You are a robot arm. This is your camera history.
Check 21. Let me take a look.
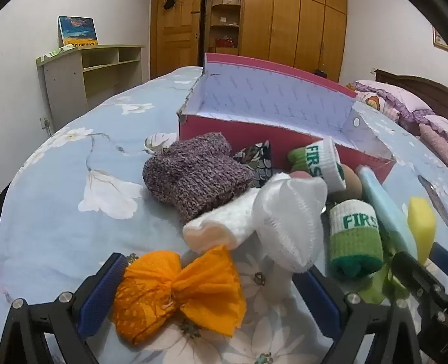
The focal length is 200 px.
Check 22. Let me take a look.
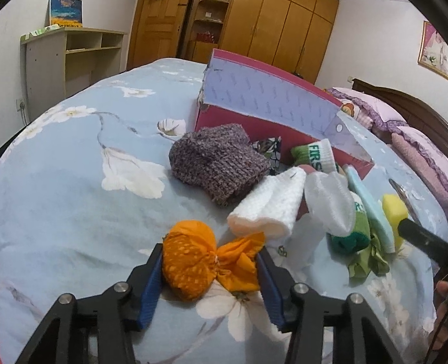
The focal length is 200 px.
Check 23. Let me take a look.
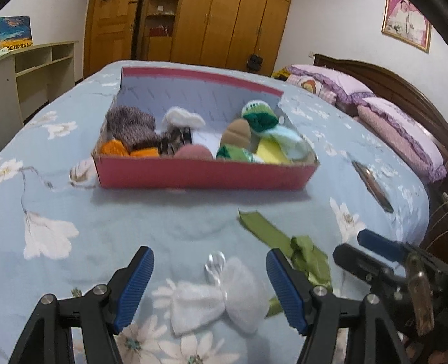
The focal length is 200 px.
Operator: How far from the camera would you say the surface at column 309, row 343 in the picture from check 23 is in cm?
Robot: 4.3 centimetres
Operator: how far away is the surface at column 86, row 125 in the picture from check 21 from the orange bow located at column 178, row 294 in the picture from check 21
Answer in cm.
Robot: 28.9 centimetres
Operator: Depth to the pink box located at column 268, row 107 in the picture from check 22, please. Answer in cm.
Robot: 35.6 centimetres
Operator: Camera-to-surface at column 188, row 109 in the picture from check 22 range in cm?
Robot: 27.8 centimetres
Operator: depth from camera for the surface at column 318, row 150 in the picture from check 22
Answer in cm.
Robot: 19.2 centimetres
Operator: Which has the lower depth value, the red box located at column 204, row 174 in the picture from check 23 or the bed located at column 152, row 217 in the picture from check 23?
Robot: The bed
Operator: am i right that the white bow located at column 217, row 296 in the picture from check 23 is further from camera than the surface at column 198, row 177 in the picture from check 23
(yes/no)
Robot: No
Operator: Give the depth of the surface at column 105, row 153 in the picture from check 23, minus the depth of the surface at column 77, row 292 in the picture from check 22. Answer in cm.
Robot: 10.7 centimetres
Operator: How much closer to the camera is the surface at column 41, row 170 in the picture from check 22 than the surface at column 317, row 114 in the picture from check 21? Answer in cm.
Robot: 20.9 centimetres
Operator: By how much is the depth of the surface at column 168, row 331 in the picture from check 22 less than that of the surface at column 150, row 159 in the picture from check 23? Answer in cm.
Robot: 10.4 centimetres
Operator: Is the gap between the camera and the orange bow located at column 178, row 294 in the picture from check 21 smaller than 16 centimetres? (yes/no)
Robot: Yes
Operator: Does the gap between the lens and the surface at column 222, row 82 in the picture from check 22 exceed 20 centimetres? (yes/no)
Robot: Yes
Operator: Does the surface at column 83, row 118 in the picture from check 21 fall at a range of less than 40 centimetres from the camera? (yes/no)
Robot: Yes
